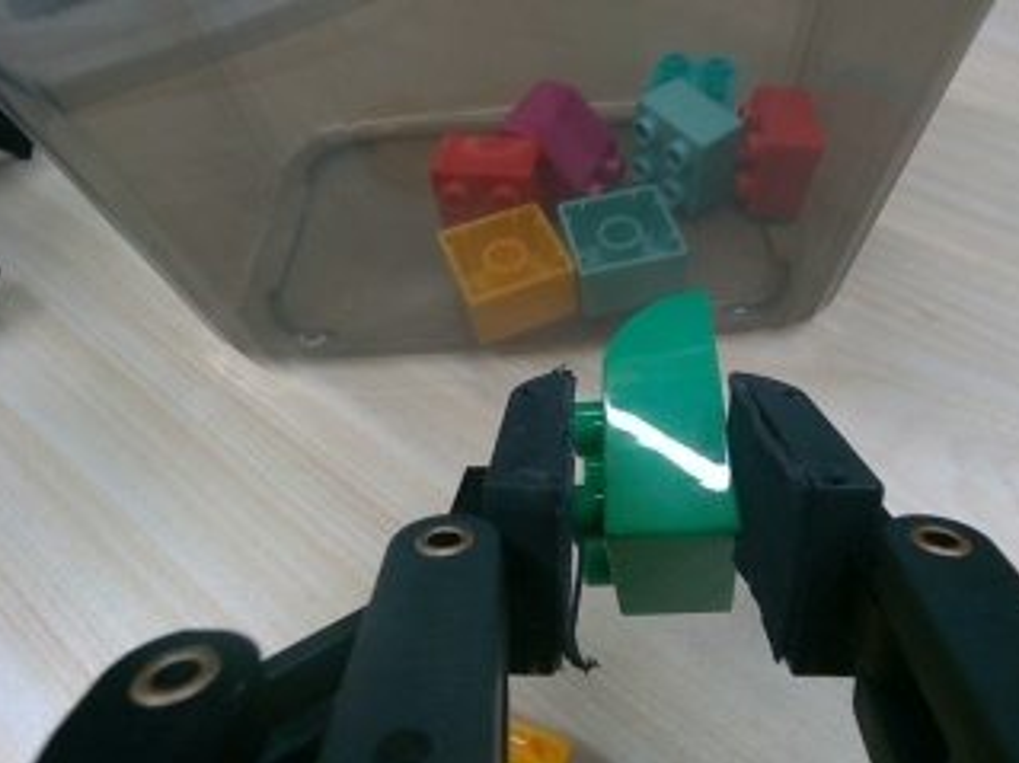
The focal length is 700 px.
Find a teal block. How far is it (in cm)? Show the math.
Pixel: (624, 241)
Endpoints: (577, 262), (679, 236)
Size in the image = sqrt((679 - 577)^2 + (262 - 236)^2) = 105 px
Physical size: about 2.7 cm
Depth = focal length * physical size / size in the image = 700 * 2.7 / 105 = 18.0 cm
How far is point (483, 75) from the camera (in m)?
0.13
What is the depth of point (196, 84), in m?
0.13
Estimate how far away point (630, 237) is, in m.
0.17
